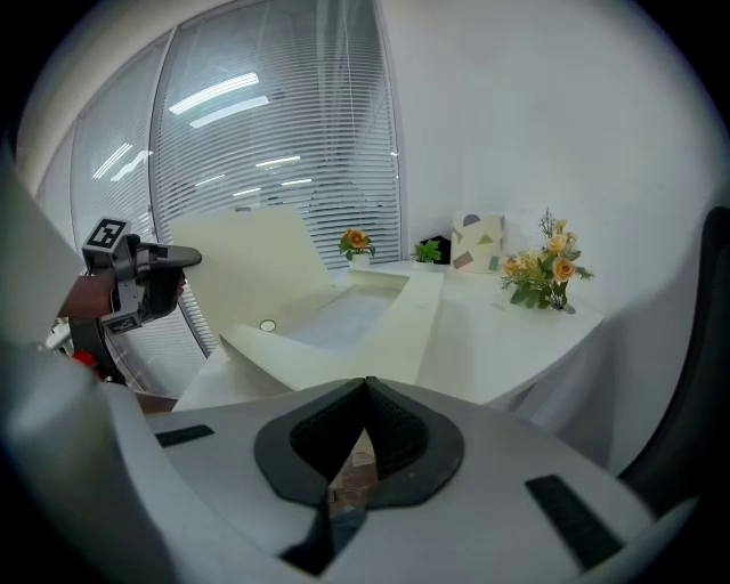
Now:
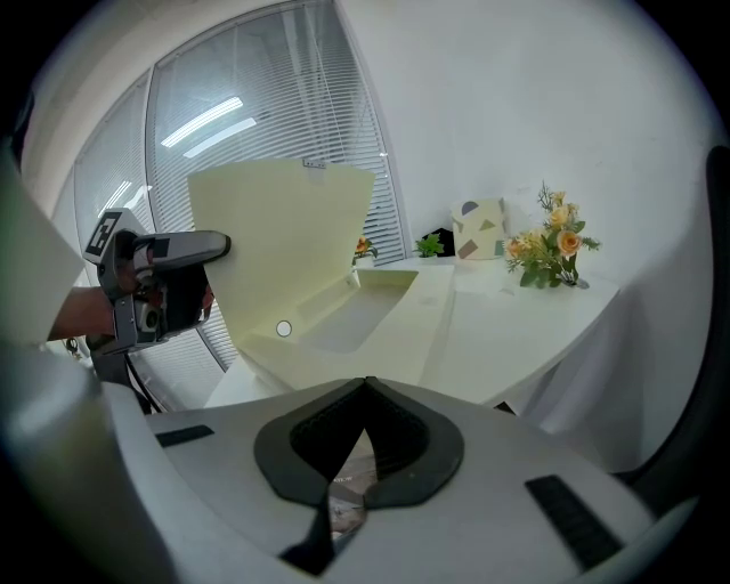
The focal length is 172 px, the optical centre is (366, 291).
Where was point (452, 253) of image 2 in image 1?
[447, 262]
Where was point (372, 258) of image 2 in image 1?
[369, 255]
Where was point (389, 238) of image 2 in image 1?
[387, 239]
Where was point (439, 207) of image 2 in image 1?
[442, 214]
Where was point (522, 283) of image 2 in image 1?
[513, 300]
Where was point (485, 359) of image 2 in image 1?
[472, 370]
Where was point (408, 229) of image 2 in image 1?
[408, 232]
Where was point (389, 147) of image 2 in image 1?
[401, 147]
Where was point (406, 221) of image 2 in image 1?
[407, 224]
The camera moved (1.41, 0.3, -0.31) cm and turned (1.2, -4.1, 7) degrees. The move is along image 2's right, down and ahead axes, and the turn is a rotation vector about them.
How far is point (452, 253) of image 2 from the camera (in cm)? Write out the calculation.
In image 1: (447, 262)
Lens distortion: small
With the camera's turn undone = (447, 262) rotated by (-1.2, 4.1, -7) degrees = (458, 254)
Shift in x = 458 − 452 = 6 px, too small to triangulate
Depth ≈ 63.9 cm
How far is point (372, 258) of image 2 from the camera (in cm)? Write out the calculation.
In image 1: (369, 255)
Lens distortion: small
With the camera's turn undone = (369, 255) rotated by (-1.2, 4.1, -7) degrees = (377, 258)
Shift in x = 377 − 372 = 5 px, too small to triangulate
Depth ≈ 54.6 cm
